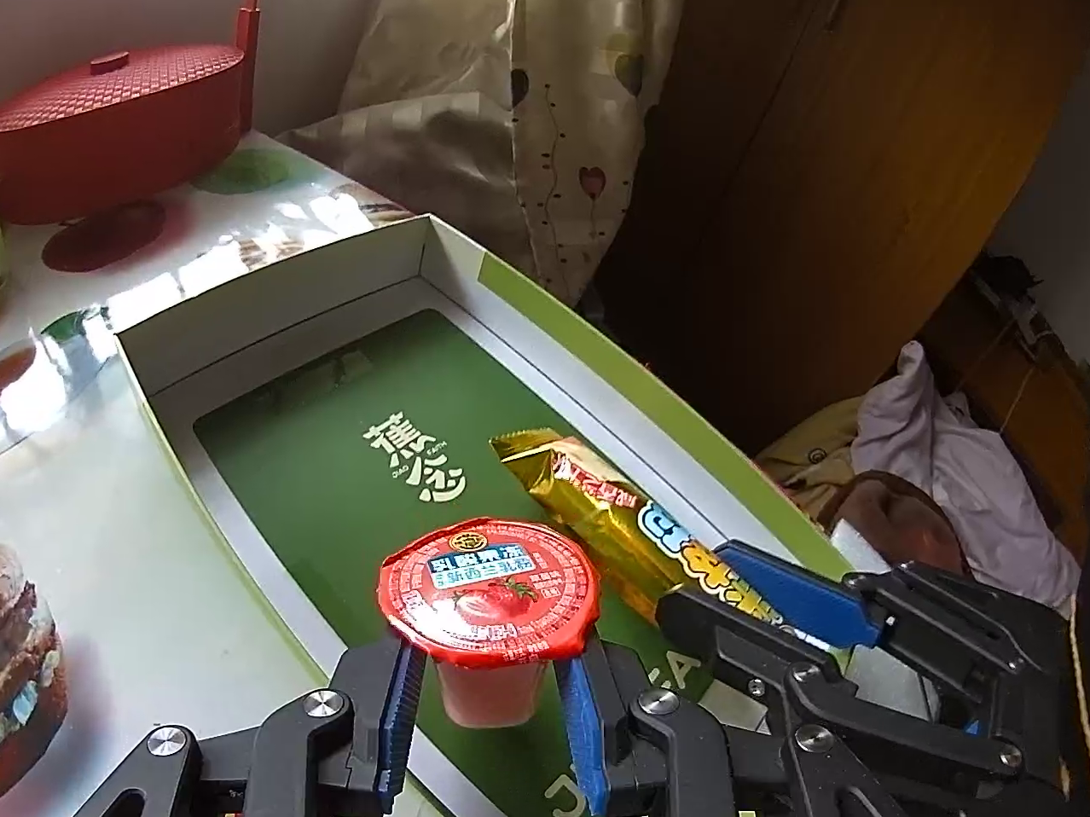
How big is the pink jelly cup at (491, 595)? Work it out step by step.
Physical size ≈ 4.0 cm
Opposite edges: (448, 527), (543, 676)
Size in the image = √((543 - 448)² + (676 - 527)²) = 177 px
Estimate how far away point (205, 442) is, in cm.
16.8
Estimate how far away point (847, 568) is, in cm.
15.4
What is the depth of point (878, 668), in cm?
16.8
